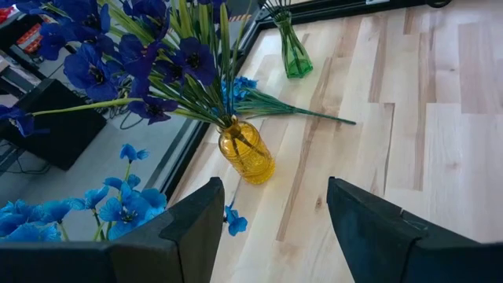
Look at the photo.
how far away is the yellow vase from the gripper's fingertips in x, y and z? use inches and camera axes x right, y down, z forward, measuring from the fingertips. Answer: (-0.9, -0.3, 10.6)
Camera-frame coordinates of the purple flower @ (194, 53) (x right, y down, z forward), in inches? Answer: (-1.8, -2.7, 7.5)
